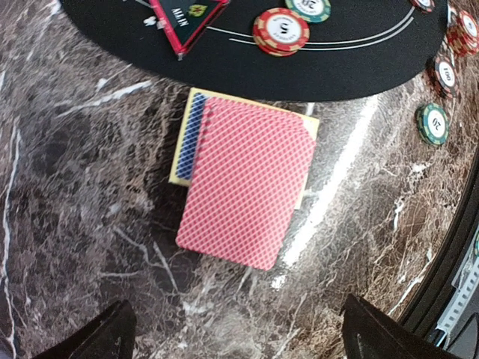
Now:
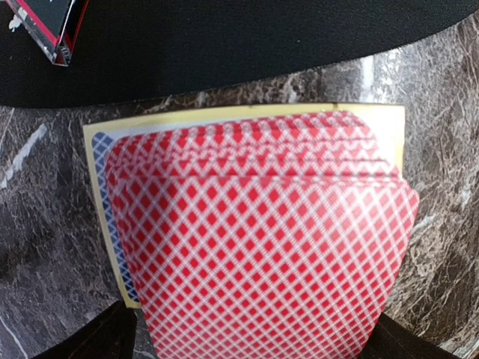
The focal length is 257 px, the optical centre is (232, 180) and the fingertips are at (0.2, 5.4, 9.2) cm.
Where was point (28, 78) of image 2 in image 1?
[151, 54]
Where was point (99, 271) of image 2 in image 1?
[144, 171]
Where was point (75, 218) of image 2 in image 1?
[146, 135]
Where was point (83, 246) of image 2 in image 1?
[141, 153]
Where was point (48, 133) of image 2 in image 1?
[150, 86]
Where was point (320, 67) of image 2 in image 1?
[289, 101]
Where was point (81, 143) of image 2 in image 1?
[171, 97]
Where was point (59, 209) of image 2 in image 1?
[137, 127]
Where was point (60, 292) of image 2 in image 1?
[99, 185]
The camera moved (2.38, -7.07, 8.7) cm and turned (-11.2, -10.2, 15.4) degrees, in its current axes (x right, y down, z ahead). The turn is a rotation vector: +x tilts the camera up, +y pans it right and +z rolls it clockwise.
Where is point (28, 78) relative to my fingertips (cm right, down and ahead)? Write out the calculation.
Match in image 1: (151, 54)
Lens distortion: too large to triangulate
Depth ~ 7.7 cm
Right of the camera ~ -8.4 cm
Down from the camera ~ -4.2 cm
Offset = (right, down, depth) - fingertips = (-8.4, -4.2, 7.7) - (0.2, 5.4, 9.2) = (-8.6, -9.6, -1.5) cm
Is that point where the fingertips would close? no
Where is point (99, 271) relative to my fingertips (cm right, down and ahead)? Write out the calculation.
Match in image 1: (144, 171)
Lens distortion: too large to triangulate
Depth ~ 10.1 cm
Right of the camera ~ -6.1 cm
Down from the camera ~ 4.1 cm
Offset = (right, down, depth) - fingertips = (-6.1, 4.1, 10.1) - (0.2, 5.4, 9.2) = (-6.3, -1.3, 0.9) cm
Is that point where the fingertips would close? no
